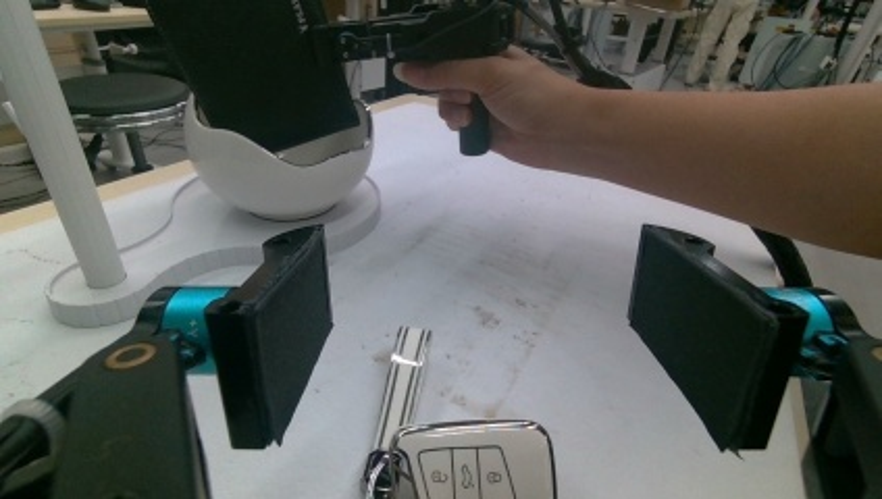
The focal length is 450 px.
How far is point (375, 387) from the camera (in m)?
0.23
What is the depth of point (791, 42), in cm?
348.0
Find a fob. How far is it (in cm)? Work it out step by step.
Position in the image: (467, 460)
Endpoints: (396, 459), (552, 459)
Span in pixels = 552 - 396 = 156 px
Actual span ≈ 6.3 cm
Distance = focal length * actual span / span in pixels = 450 * 6.3 / 156 = 18.2 cm
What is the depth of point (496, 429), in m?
0.18
